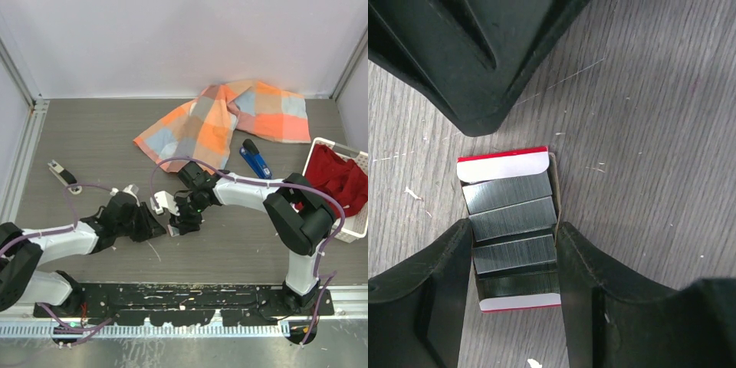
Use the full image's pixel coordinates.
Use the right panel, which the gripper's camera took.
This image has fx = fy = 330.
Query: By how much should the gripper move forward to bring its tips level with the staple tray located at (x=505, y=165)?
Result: 1.1 cm
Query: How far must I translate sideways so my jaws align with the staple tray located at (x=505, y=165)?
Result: 0.3 cm left
